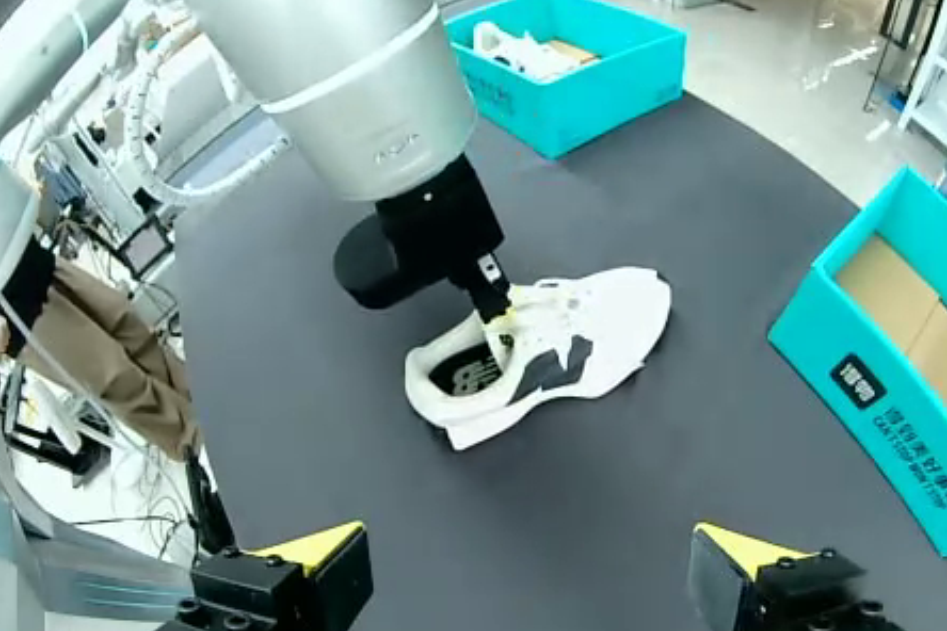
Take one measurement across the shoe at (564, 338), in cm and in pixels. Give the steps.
Real span ≈ 28.2 cm
Opposite edges: (407, 400), (670, 298)
Span in the image = sqrt((670 - 407)^2 + (400 - 298)^2) = 282 px
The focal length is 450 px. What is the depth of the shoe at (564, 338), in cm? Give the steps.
Distance from the camera = focal length * real span / span in the image = 450 * 28.2 / 282 = 45.0 cm
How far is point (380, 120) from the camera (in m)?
0.171
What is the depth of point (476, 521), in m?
0.430
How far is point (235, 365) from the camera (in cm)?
55.3
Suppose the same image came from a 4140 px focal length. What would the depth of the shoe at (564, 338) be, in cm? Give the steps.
Distance from the camera = focal length * real span / span in the image = 4140 * 28.2 / 282 = 414.0 cm
